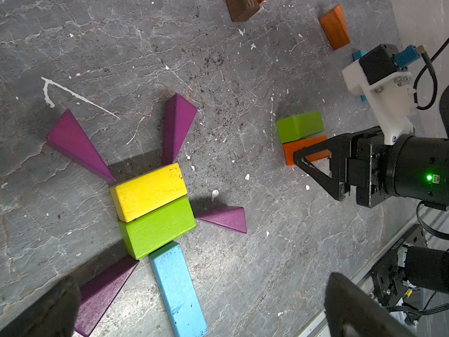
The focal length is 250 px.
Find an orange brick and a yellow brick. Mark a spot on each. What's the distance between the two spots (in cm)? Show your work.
Orange brick: pixel (293, 146), depth ≈ 33.3 cm
Yellow brick: pixel (140, 195), depth ≈ 20.9 cm
Offset across the image ≈ 17.9 cm
Depth offset = 33.3 − 20.9 = 12.4 cm
Straight-line distance = √(offset across the image² + depth offset²) = √(17.9² + 12.4²) = 21.8 cm
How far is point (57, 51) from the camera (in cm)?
21.9
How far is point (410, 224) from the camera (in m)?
0.502
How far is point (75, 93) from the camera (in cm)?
22.2
